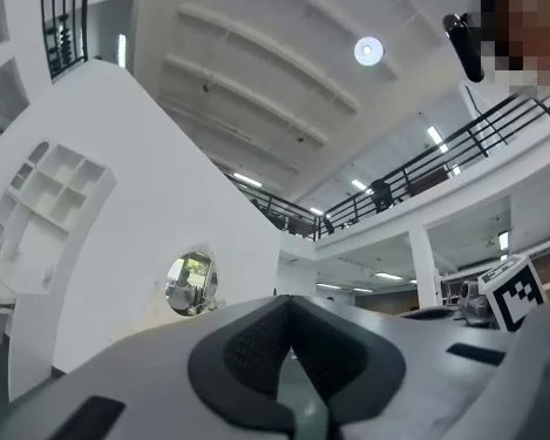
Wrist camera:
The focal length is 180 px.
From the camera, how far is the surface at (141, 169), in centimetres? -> I'd say 155.8 cm.
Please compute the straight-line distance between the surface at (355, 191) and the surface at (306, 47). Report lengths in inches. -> About 195.9 in, straight-line.
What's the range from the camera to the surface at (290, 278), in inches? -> 183.2 in from the camera.
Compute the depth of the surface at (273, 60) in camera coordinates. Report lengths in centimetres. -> Around 354.6 cm.
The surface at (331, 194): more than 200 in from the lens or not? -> yes
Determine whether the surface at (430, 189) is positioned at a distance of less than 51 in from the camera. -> no
